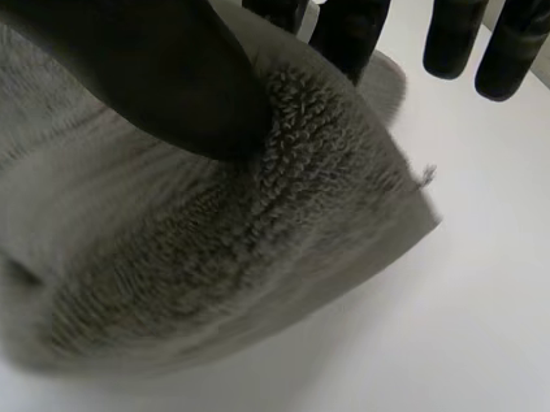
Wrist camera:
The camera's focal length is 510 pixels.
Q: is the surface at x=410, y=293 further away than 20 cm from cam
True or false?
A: true
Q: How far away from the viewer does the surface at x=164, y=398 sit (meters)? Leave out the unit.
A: 0.273
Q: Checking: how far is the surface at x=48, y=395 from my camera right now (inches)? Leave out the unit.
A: 10.2
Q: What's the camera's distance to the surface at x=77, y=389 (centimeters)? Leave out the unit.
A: 26.4
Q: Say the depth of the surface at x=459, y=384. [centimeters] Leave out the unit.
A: 33.8
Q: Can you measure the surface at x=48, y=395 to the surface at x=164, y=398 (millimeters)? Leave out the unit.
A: 57
